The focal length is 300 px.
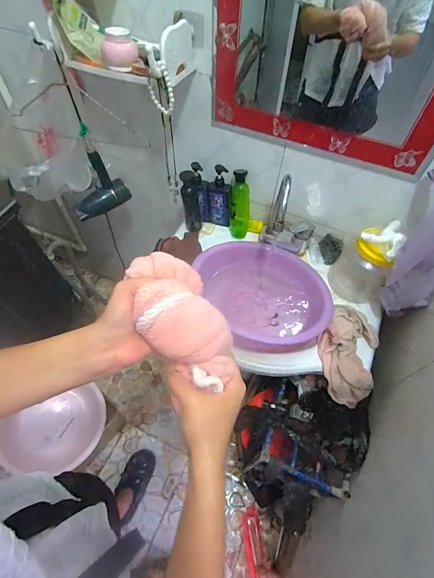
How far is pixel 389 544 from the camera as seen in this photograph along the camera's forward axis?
0.545 metres

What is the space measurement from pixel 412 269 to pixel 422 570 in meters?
0.504

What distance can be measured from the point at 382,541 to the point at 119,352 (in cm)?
62.6

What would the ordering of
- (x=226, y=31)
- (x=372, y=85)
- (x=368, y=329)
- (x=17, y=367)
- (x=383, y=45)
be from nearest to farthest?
1. (x=17, y=367)
2. (x=226, y=31)
3. (x=368, y=329)
4. (x=383, y=45)
5. (x=372, y=85)

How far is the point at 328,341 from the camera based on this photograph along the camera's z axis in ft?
2.358

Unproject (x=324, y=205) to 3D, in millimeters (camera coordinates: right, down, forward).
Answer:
(285, -221, 796)

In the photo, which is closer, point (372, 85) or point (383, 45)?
point (383, 45)

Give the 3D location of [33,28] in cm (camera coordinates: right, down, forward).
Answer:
(-37.2, -52.9, 59.9)

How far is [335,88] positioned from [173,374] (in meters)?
1.461

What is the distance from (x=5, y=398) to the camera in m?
0.296

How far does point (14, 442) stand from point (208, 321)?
52.66 inches

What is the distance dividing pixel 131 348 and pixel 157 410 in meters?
1.230

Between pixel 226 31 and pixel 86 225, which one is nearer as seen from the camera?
pixel 226 31

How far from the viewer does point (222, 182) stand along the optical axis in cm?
83.7

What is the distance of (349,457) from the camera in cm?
73.1

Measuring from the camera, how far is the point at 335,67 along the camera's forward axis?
120.8 centimetres

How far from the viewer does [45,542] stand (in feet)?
1.100

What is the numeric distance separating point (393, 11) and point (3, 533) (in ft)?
5.476

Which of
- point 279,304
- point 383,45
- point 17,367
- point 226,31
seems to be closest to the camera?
point 17,367

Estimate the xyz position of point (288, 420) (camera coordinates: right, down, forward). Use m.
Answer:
(0.183, 0.338, 0.780)

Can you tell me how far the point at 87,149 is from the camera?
2.684 ft

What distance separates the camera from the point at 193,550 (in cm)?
27.3

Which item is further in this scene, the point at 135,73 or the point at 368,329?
the point at 368,329
